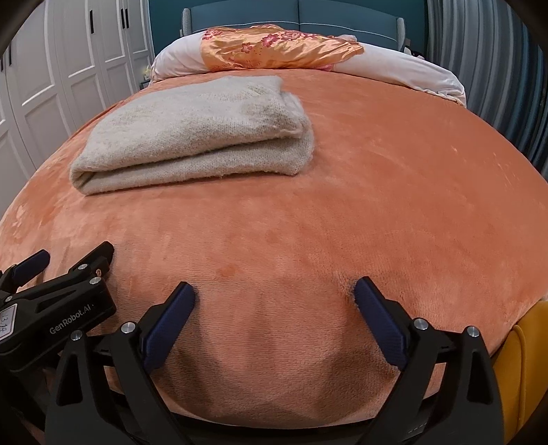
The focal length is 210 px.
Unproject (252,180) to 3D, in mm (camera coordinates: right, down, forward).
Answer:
(-18, -34, 172)

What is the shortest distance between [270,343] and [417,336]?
0.067m

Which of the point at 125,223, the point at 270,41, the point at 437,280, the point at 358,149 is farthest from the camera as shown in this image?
the point at 270,41

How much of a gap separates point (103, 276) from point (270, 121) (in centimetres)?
16.7

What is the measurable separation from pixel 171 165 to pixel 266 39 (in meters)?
0.915

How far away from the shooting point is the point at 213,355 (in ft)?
0.288

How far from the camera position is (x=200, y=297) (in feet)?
0.356

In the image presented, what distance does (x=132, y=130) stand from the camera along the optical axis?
158mm

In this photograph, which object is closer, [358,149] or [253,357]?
[253,357]

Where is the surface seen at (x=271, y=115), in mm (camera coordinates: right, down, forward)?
(-2, -79, 144)

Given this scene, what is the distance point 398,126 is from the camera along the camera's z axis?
280 mm

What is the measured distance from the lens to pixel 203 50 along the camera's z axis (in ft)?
2.353

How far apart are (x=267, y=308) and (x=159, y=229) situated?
0.095 metres

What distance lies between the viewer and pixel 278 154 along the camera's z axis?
0.542ft

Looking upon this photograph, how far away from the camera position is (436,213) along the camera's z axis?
0.478ft

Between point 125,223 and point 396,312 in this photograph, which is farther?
point 125,223

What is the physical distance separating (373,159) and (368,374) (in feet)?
0.635

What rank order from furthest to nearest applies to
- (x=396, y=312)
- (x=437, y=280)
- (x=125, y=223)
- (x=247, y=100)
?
1. (x=247, y=100)
2. (x=125, y=223)
3. (x=437, y=280)
4. (x=396, y=312)

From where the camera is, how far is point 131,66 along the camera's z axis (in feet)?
3.708

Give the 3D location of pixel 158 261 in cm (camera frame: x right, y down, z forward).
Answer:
(-7.5, 2.5, 12.2)

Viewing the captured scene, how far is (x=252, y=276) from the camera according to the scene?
0.116m

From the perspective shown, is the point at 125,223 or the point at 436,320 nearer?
the point at 436,320

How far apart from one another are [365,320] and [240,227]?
0.313 feet
